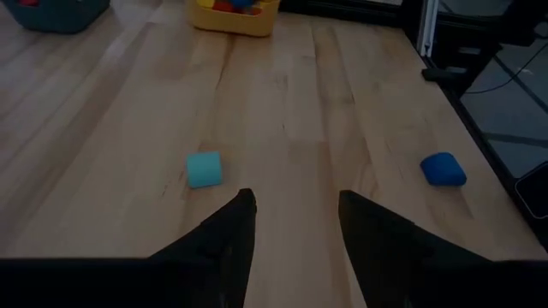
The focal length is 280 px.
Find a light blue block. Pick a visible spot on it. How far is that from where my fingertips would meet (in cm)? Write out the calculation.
Where the fingertips would meet: at (301, 205), depth ≈ 11.0 cm
Light blue block: at (204, 171), depth ≈ 24.9 cm
Forward = object depth − fingertip depth = 24.9 − 11.0 = 13.9 cm
Right of the fingertips ≈ -7.5 cm
Down from the fingertips ≈ -0.6 cm
Distance = √(forward² + right² + down²) = √(13.9² + (-7.5)² + (-0.6)²) = 15.8 cm
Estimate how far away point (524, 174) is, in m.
0.285
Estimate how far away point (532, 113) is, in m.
1.984
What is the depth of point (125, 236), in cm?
21.5
